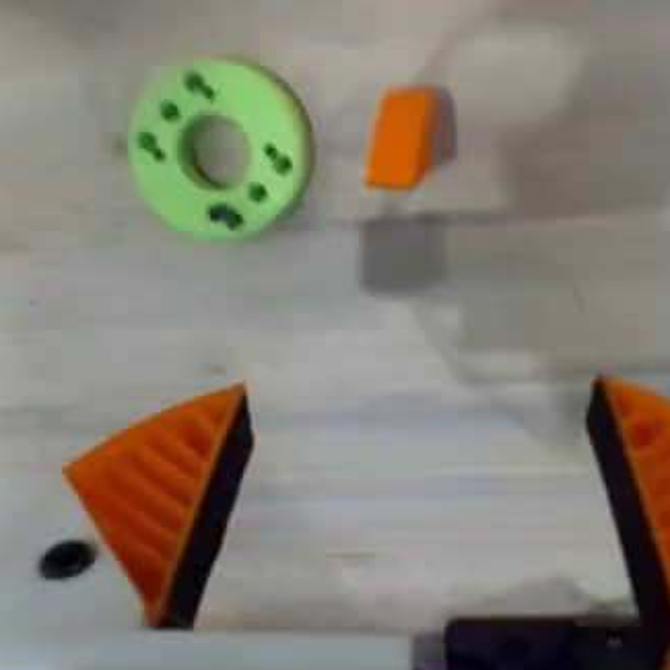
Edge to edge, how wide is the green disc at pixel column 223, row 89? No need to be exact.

9 cm

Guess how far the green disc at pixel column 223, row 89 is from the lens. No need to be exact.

36 cm

